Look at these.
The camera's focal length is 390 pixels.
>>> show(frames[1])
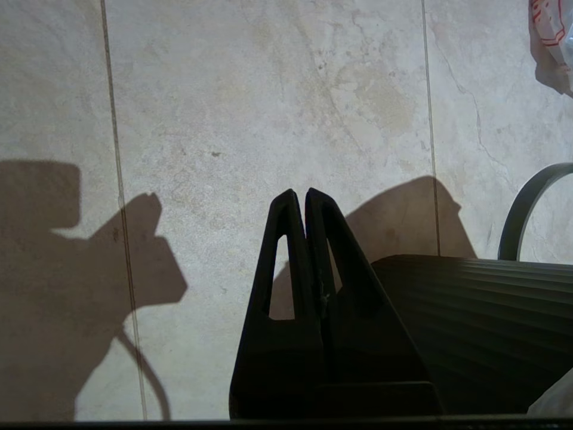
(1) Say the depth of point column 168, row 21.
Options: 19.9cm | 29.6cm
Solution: 29.6cm
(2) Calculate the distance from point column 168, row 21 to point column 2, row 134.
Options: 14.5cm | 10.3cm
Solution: 14.5cm
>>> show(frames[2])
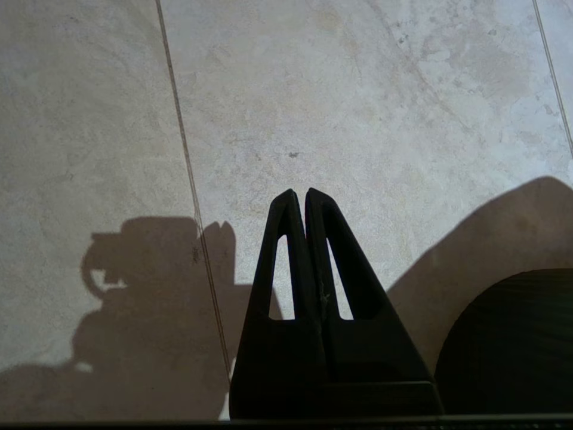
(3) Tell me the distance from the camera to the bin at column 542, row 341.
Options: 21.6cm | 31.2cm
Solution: 21.6cm
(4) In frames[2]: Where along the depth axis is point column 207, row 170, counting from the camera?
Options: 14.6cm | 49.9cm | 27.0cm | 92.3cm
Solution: 27.0cm
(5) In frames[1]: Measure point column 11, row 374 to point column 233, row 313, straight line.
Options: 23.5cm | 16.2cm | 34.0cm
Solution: 16.2cm
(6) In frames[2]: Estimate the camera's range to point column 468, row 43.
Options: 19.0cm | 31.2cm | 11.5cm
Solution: 31.2cm
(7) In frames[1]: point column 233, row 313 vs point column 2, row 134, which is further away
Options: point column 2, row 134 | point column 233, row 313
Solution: point column 233, row 313
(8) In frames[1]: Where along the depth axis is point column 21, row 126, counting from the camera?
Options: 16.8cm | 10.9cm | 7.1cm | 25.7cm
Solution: 25.7cm
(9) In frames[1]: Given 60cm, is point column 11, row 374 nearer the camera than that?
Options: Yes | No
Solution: Yes
